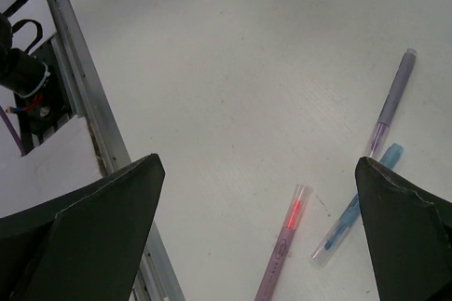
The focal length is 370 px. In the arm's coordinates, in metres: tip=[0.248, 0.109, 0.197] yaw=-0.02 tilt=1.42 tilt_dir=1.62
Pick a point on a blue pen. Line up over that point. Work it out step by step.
Blue pen: at (341, 228)
Spot straight below the gripper: (351, 248)
Error right in the picture ≈ -0.006 m
Error up in the picture ≈ 0.016 m
Picture right, in the arm's axes = (cos(yaw), sin(yaw)) = (cos(-0.02), sin(-0.02)) = (1.000, -0.020)
Picture up, in the arm's axes = (-sin(yaw), cos(yaw)) = (0.020, 1.000)
Move = error right * picture right + error up * picture up = -0.006 * (1.000, -0.020) + 0.016 * (0.020, 1.000) = (-0.006, 0.016) m
New position = tip + move = (0.248, 0.109) + (-0.006, 0.016) = (0.242, 0.125) m
Length of the move = sqrt((-0.006)^2 + 0.016^2) = 0.017 m
Lined up already (within 0.02 m)? 0.017 < 0.02, so yes
